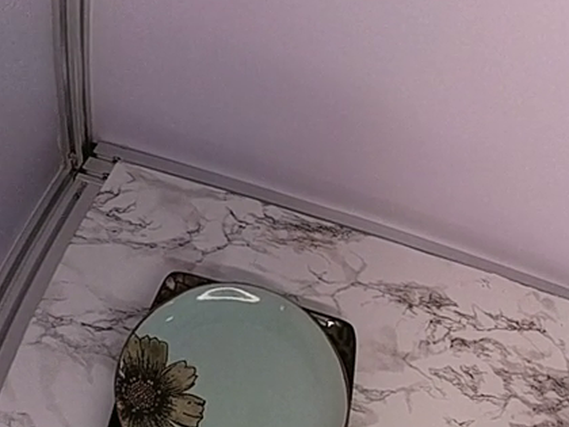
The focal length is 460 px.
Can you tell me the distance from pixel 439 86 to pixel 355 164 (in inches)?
5.39

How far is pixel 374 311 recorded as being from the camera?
47.4cm

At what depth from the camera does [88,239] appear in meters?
0.45

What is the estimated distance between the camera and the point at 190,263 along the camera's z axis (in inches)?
18.10

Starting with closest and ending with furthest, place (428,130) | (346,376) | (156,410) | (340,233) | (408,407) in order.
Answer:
(156,410) < (346,376) < (408,407) < (428,130) < (340,233)

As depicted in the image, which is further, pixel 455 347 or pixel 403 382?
pixel 455 347

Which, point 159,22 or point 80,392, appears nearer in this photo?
point 80,392

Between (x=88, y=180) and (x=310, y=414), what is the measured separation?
1.191ft

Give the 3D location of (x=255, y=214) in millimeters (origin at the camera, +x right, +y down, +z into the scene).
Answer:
(-33, 1, 520)

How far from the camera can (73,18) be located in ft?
1.36

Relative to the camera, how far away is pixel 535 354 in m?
0.49

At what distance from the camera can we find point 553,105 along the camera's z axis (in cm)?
40.5

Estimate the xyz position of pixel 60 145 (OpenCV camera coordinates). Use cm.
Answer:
(-28.1, -8.9, 52.5)

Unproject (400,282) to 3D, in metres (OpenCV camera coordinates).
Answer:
(0.132, 0.078, 0.507)

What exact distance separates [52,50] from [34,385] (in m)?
0.34

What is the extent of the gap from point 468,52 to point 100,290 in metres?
0.42

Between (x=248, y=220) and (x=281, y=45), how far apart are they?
0.19 metres

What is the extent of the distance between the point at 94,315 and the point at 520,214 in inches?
19.56

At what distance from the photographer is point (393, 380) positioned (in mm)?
425

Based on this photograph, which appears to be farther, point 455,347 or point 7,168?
point 455,347

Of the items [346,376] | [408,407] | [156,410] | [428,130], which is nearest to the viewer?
[156,410]

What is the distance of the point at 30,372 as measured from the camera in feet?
1.14

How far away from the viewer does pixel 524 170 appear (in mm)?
470
